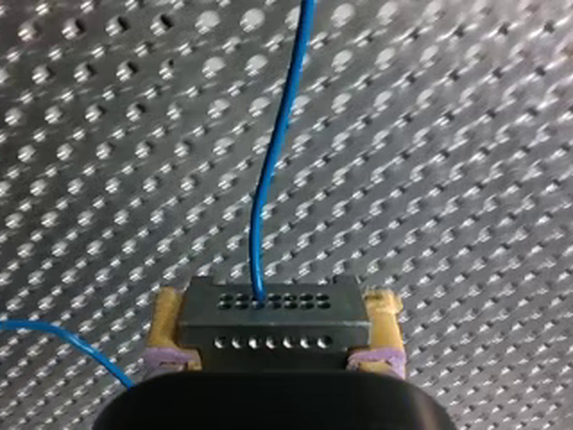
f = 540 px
How far are the spot at (15, 183) and the spot at (13, 266) from each other, in centimeters? Round it. Reply in plain English. Answer: Around 6 cm, point to point.
What is the distance between the spot at (33, 396) and the spot at (262, 156), measured point to point, in centimeters? Round it. Reply in plain English. Answer: About 25 cm.
From where this photo was taken, how far away is the spot at (15, 183), in centimeters? Round it. Reply in plain English. Answer: Looks like 28 cm.
From where this photo was taken, how far away is the spot at (33, 396), in centimeters? Round it. Reply in plain English. Answer: 37 cm or so.
Work out how far the spot at (403, 312) is from the camera's viewpoint. [centimeters] Round it. Reply in plain English. Answer: 34 cm or so.
Which one is more distant from the lens: the spot at (262, 156) or the spot at (15, 344)? Reply in plain English. Answer: The spot at (15, 344) is the farther one.
Find the depth of the spot at (13, 266). [centimeters] Round it. Reply in plain English. Answer: Roughly 31 cm.
the camera and the spot at (324, 27) less than 40 cm apart? Answer: yes
